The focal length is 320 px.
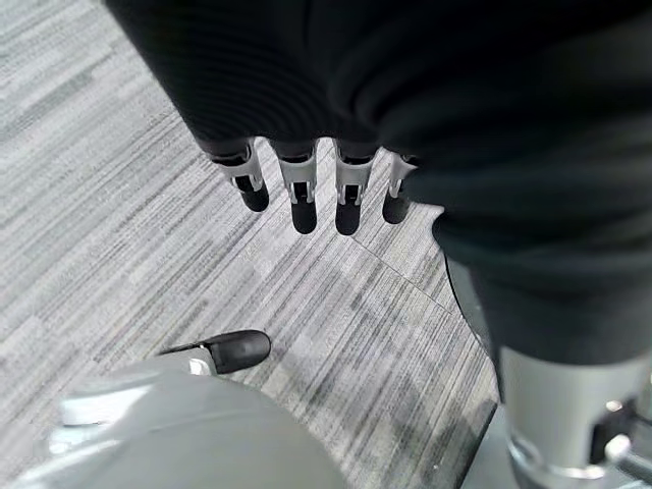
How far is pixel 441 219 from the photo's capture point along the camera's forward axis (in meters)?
0.064

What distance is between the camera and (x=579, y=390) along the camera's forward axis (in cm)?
6.0

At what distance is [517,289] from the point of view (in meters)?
0.055

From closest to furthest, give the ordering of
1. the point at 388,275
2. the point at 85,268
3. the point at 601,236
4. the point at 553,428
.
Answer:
1. the point at 601,236
2. the point at 553,428
3. the point at 85,268
4. the point at 388,275

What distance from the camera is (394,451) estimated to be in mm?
517

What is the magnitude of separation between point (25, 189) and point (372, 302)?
22.45 inches

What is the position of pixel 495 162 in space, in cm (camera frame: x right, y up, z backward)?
(2.4, 1.5, -4.7)

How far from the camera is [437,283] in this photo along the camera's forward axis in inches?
24.24

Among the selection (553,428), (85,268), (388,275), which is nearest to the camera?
(553,428)

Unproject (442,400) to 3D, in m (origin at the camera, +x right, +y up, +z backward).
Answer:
(0.190, -0.241, -0.558)

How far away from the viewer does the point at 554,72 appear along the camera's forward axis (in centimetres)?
3.8

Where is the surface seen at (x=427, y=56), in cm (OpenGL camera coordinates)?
(1.3, 2.8, -4.3)

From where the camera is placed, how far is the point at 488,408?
1.884 feet

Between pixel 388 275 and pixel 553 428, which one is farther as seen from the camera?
pixel 388 275

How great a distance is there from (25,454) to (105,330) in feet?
0.569

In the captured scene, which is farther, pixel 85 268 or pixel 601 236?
pixel 85 268

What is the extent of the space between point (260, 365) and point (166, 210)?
0.295m

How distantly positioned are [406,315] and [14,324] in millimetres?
593

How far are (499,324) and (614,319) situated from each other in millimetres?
18

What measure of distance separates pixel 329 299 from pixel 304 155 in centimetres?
44.5

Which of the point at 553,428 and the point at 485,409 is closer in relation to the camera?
the point at 553,428

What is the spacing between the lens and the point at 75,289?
462 millimetres

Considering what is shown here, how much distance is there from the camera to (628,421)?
0.058m
